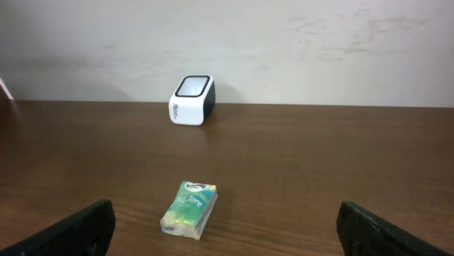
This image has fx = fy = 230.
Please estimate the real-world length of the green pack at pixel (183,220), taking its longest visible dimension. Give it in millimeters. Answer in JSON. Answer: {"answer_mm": 71}
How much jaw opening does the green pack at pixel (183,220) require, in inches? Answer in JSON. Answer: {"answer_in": 1.9}
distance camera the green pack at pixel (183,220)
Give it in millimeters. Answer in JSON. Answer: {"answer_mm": 276}
